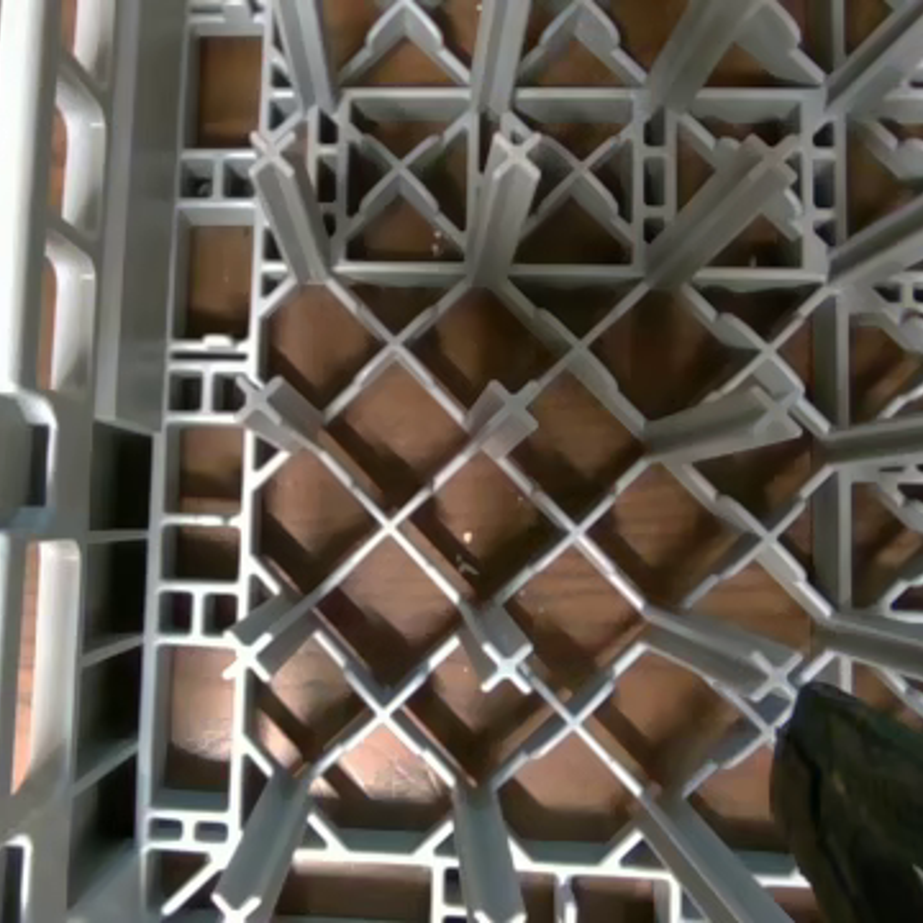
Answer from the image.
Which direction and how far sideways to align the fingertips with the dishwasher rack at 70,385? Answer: 7.1 cm left
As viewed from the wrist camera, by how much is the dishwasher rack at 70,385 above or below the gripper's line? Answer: 0.2 cm up
